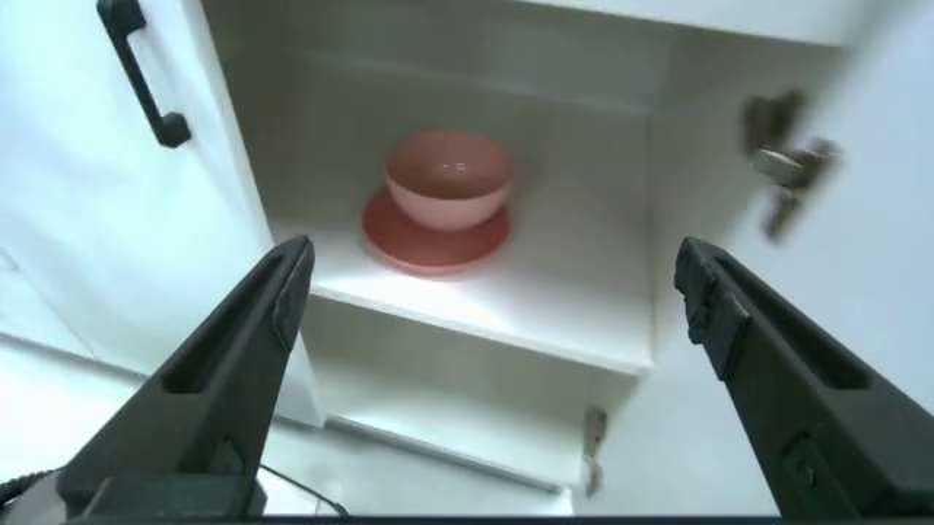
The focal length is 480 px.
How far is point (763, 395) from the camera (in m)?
0.09
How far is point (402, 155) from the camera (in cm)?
52.0
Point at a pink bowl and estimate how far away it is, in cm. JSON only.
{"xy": [448, 166], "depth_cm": 56.1}
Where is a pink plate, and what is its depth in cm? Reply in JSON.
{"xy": [429, 253], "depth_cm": 49.3}
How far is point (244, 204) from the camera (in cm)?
38.8
